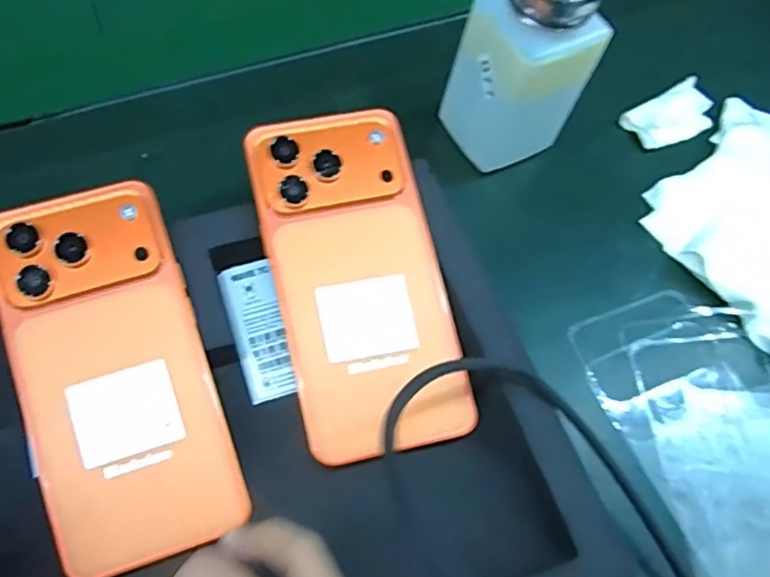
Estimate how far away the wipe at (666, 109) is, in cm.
35.2
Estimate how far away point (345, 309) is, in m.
0.26
